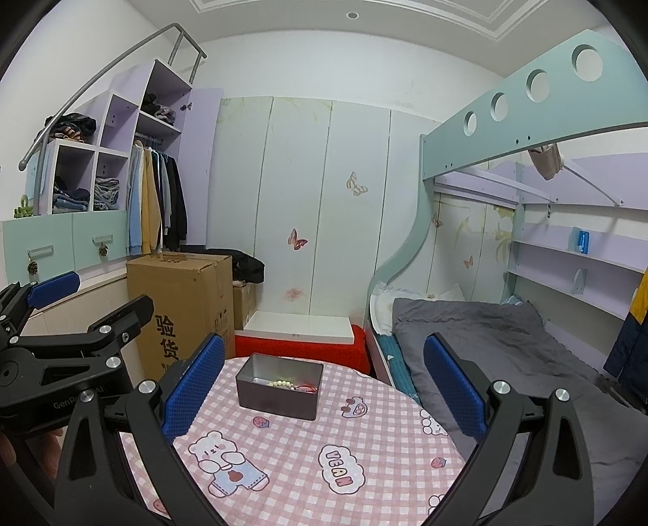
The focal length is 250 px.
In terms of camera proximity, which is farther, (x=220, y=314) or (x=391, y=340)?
(x=391, y=340)

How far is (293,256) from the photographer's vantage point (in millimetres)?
1576

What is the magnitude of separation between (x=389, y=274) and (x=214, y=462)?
1462 mm

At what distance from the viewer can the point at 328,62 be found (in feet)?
4.361

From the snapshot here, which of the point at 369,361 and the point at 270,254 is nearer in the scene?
the point at 369,361

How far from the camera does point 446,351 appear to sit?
9.2 centimetres

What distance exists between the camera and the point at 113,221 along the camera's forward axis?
85.4cm

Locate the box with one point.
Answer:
(280, 387)

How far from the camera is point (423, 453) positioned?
0.288m

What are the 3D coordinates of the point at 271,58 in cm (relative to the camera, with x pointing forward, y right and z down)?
(131.2, -36.5, -146.1)

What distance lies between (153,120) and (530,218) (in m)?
2.593

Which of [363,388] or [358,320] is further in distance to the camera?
[358,320]

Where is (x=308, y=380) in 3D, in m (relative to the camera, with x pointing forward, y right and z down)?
(0.456, -0.029, 0.230)

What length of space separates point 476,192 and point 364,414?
164.6 centimetres

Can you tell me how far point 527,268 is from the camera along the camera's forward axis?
4.512ft

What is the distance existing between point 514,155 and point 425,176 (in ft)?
3.010

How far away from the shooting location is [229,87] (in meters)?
1.349

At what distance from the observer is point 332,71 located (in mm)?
1346
